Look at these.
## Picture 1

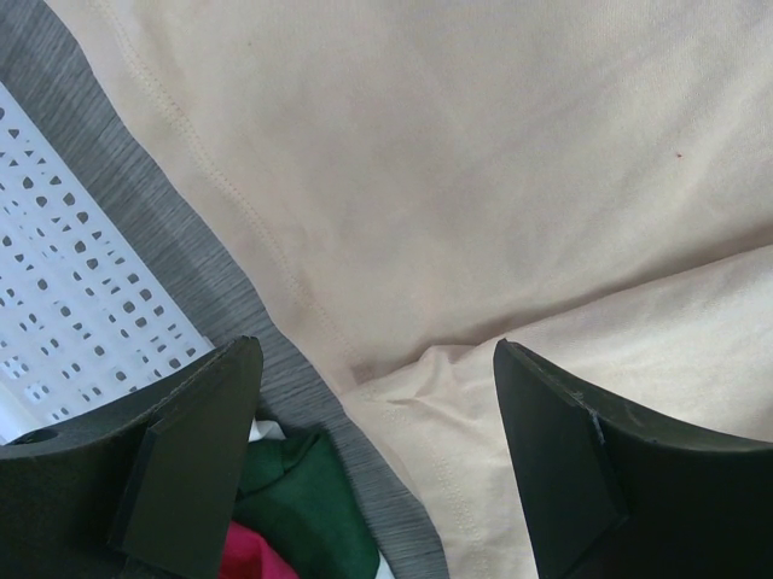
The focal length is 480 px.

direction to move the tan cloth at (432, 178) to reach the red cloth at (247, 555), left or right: left
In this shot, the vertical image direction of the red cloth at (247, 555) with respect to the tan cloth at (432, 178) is down.
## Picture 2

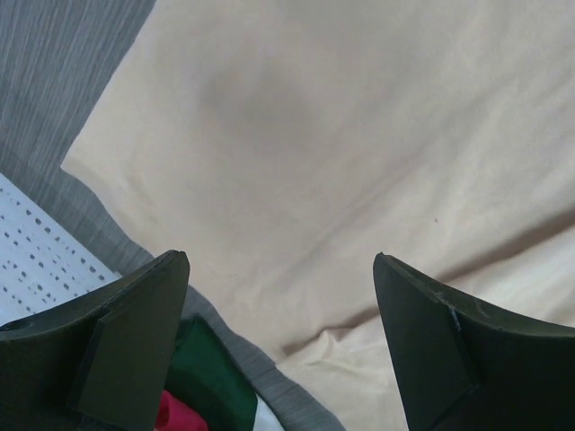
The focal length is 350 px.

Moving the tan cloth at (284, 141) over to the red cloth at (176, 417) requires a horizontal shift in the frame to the left.
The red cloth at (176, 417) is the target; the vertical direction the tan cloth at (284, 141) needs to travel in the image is down.
